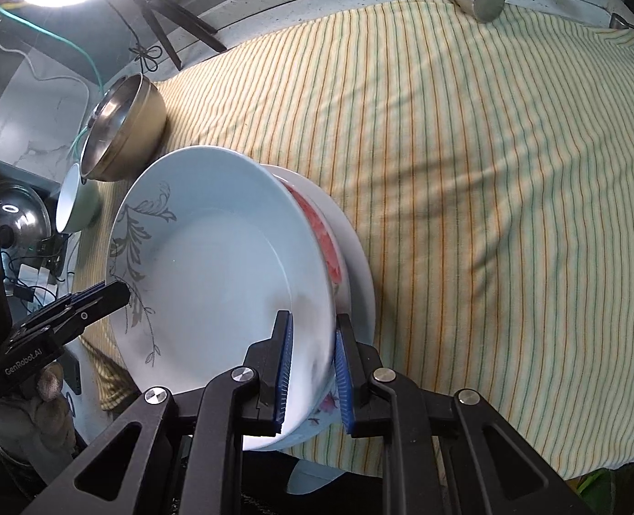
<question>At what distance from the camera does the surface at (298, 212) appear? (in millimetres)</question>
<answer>The surface at (298, 212) sits about 118 mm away.</answer>
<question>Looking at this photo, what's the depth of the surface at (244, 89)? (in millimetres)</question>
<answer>Maybe 248 mm.</answer>
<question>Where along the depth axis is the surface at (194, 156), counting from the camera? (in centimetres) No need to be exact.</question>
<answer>I'd say 15 cm.</answer>
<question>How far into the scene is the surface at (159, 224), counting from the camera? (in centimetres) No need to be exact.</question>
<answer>Estimated at 18 cm.</answer>
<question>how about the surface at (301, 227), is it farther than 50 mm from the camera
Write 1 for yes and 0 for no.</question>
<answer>1</answer>
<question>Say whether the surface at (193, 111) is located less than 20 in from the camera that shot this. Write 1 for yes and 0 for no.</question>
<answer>1</answer>
